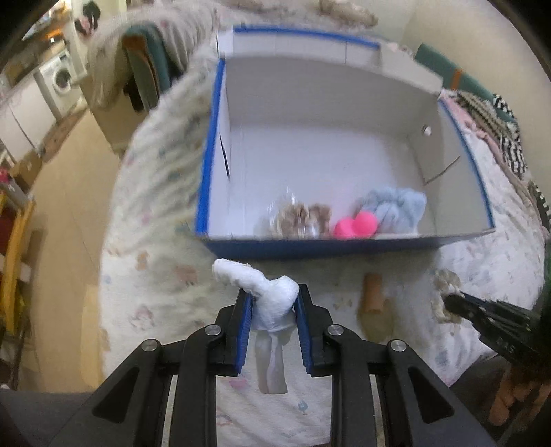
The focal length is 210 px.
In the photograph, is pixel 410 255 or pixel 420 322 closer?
pixel 420 322

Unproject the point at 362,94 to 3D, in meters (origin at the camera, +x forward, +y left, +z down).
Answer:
(0.242, -0.132, -0.206)

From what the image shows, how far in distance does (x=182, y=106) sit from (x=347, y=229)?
372 mm

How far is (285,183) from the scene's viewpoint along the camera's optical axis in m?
0.273

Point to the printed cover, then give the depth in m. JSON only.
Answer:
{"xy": [155, 292], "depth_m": 0.205}

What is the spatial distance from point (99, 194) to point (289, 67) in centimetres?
111.3

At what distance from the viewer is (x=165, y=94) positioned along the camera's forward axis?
341 millimetres

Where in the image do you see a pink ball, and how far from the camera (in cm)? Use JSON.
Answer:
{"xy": [356, 225], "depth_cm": 22.5}

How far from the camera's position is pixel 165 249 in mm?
227

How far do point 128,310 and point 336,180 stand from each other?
312 mm

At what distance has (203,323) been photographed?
20.0 centimetres

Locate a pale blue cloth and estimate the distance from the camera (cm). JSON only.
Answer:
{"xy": [396, 206], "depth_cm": 22.9}

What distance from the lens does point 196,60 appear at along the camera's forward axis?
37.7cm

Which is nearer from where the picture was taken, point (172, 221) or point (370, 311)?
point (370, 311)

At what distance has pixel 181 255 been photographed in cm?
22.5

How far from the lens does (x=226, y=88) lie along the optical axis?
0.757 ft

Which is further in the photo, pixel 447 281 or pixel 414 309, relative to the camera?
pixel 414 309

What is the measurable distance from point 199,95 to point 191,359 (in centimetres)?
46.8

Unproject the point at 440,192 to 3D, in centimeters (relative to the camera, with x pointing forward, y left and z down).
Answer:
(25.8, -26.8, -6.8)

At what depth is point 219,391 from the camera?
16.7cm
